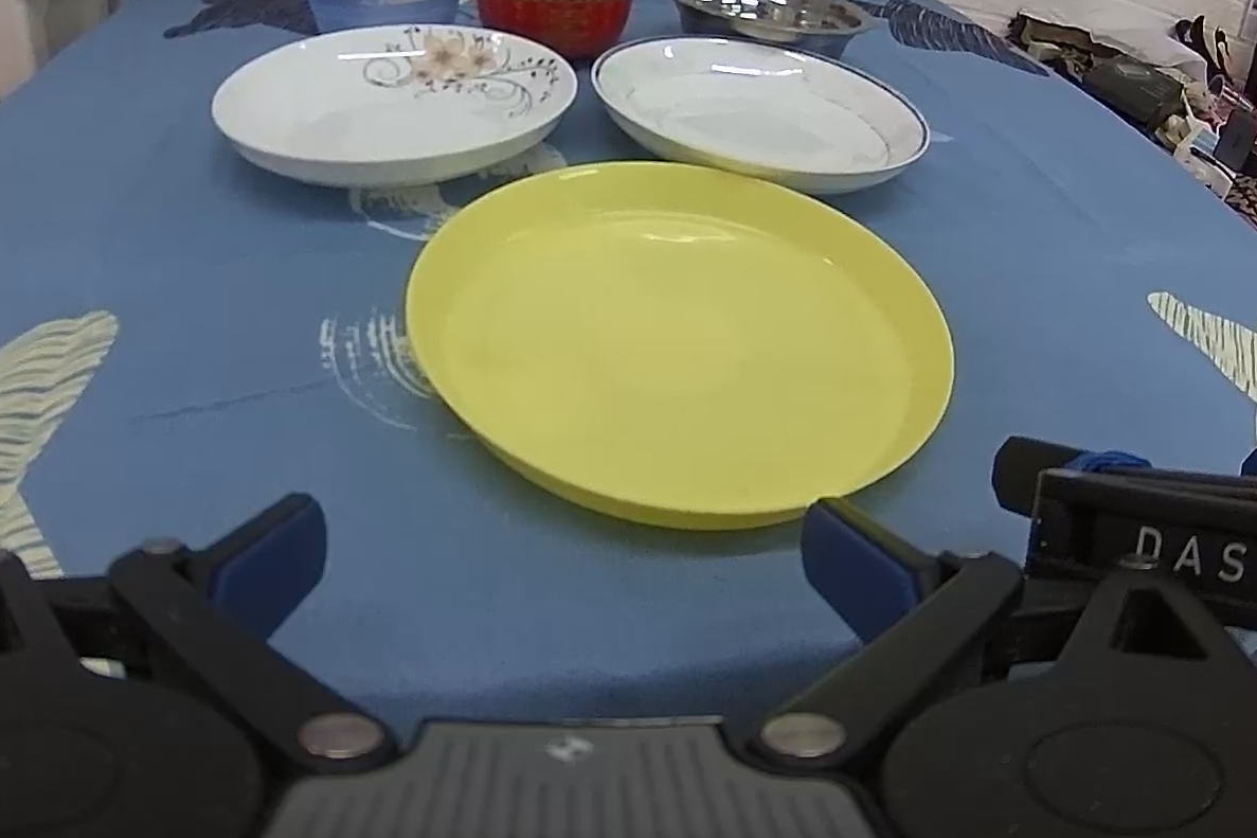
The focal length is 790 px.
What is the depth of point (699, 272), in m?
0.303
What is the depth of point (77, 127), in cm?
39.7
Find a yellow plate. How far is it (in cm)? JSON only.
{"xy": [680, 339], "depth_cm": 27.0}
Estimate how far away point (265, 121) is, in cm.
36.7
